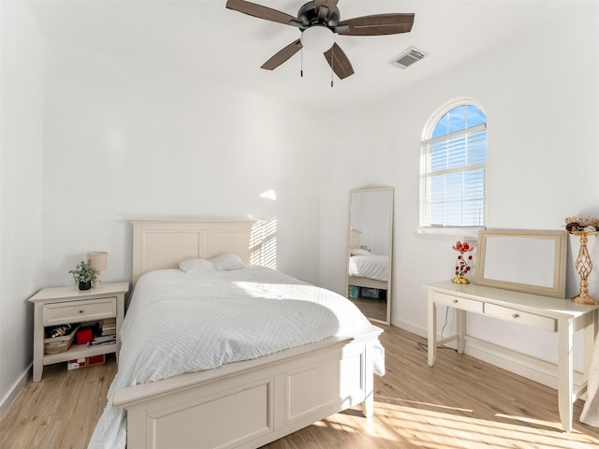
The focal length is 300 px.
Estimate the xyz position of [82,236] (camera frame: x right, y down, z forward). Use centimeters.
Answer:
(-212, 11, 290)

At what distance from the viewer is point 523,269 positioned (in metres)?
2.47

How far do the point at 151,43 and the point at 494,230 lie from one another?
11.9ft

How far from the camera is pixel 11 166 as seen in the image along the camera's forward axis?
2104mm

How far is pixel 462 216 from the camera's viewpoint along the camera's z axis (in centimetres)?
309

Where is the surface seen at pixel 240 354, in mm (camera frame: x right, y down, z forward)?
(-297, 649, 1483)

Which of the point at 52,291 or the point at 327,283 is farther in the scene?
the point at 327,283

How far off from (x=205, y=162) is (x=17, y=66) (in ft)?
5.69

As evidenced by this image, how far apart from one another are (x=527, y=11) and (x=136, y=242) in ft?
13.1

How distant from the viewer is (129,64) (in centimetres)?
315

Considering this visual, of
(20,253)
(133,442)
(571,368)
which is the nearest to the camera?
(133,442)

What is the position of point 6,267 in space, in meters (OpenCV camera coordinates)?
(-2.01, 0.29, 2.03)

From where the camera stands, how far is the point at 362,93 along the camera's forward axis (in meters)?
3.72

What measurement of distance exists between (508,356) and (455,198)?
1.55 m

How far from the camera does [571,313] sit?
1862 millimetres

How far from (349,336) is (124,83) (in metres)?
3.32

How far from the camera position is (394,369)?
103 inches

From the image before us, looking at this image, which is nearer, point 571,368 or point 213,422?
point 213,422

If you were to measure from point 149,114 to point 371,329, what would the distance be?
123 inches

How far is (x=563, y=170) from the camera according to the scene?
230 centimetres

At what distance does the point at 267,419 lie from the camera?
1572 mm

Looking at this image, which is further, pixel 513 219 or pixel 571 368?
pixel 513 219

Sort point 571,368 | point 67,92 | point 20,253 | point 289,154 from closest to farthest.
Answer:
point 571,368 → point 20,253 → point 67,92 → point 289,154
